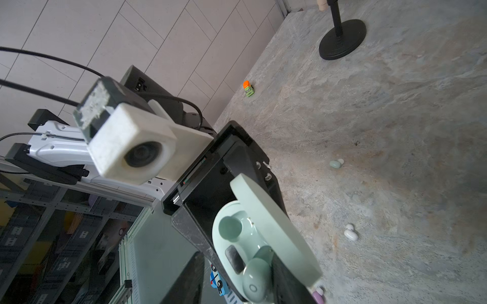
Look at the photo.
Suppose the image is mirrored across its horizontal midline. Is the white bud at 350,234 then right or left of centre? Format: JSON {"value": "right"}
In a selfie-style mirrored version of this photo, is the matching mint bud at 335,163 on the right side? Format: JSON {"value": "no"}
